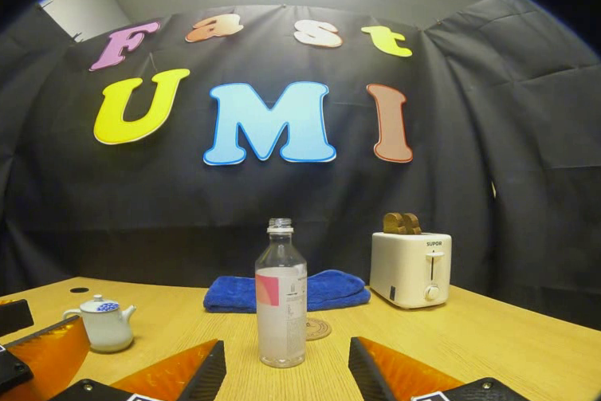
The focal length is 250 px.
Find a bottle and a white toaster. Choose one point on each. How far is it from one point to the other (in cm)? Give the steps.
Bottle: at (281, 269), depth ~ 25.5 cm
White toaster: at (409, 270), depth ~ 43.7 cm
Offset in the image plane ~ 24.2 cm
Depth offset = 43.7 - 25.5 = 18.2 cm
Distance = sqrt(offset in the image plane**2 + depth offset**2) = sqrt(24.2**2 + 18.2**2) = 30.3 cm
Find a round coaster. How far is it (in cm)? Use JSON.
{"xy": [317, 328], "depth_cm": 38.1}
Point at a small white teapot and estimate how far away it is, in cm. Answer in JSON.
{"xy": [108, 330], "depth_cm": 24.7}
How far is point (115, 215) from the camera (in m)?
0.605
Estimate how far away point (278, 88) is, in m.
0.653
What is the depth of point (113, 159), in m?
0.589
